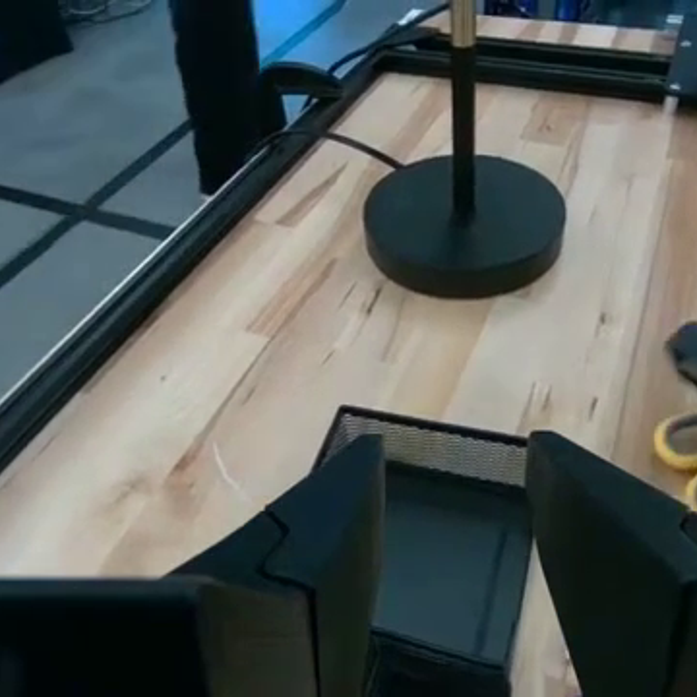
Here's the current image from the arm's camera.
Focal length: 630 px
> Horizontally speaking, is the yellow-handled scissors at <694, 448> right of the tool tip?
yep
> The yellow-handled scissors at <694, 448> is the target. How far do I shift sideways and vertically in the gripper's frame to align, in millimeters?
right 150 millimeters, down 111 millimeters
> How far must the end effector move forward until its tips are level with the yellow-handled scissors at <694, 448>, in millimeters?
~212 millimeters
